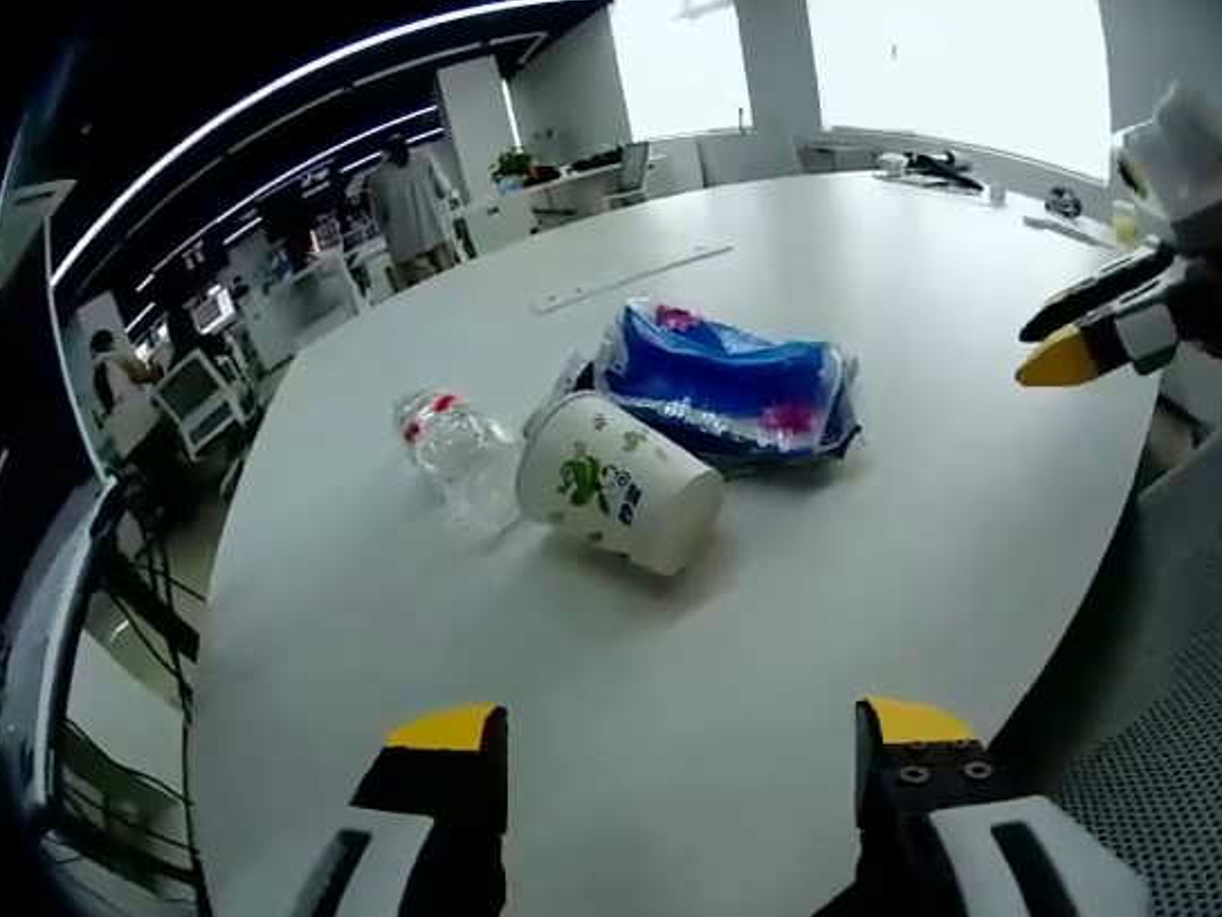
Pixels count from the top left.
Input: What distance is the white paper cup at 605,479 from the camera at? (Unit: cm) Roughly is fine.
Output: 20 centimetres
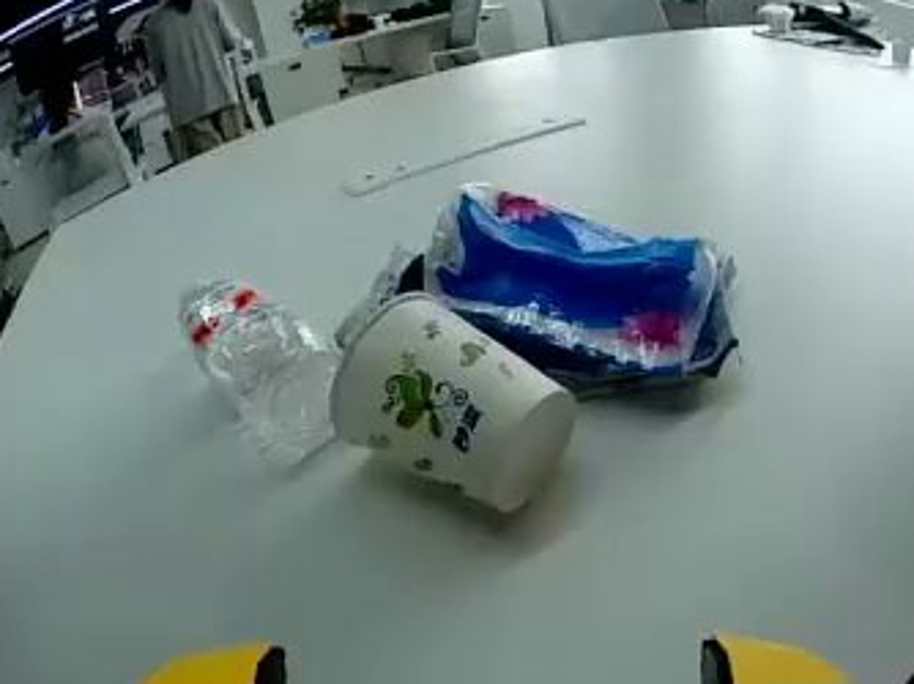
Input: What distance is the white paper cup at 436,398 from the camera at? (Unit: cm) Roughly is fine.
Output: 21 centimetres
